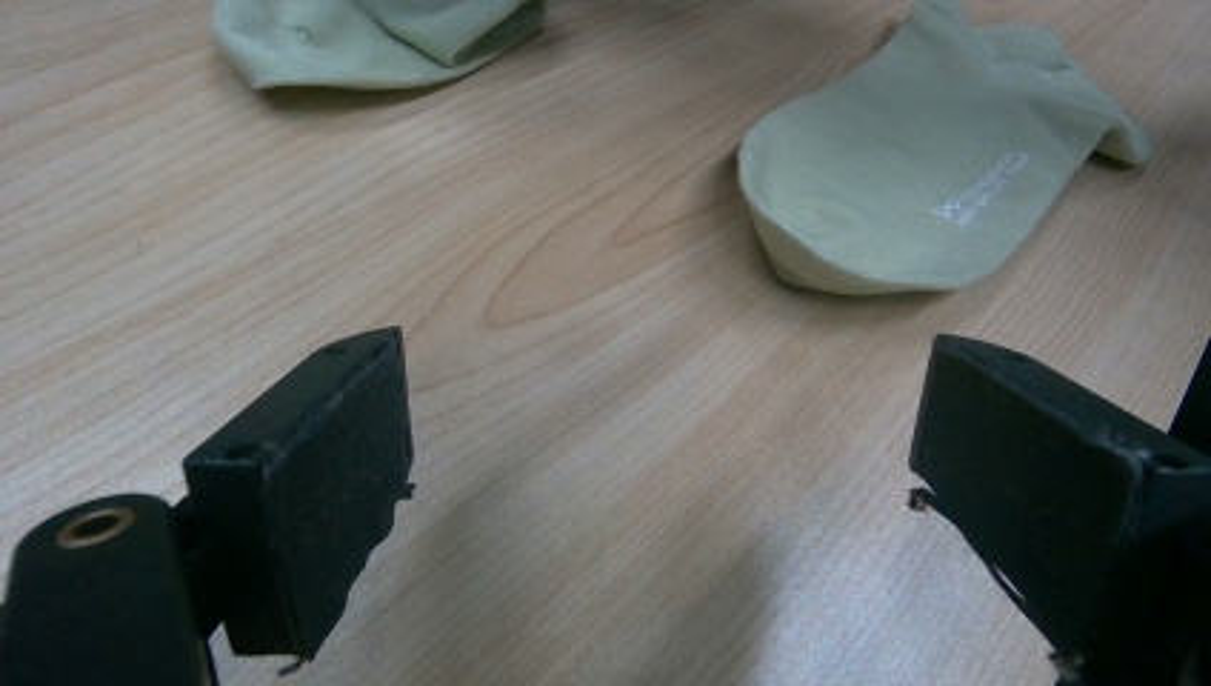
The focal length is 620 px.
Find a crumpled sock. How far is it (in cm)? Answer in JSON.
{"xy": [372, 30], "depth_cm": 18.0}
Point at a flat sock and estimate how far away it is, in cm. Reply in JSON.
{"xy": [926, 172], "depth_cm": 19.0}
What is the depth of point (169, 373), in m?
0.119
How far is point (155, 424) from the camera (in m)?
0.113
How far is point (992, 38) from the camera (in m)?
0.235
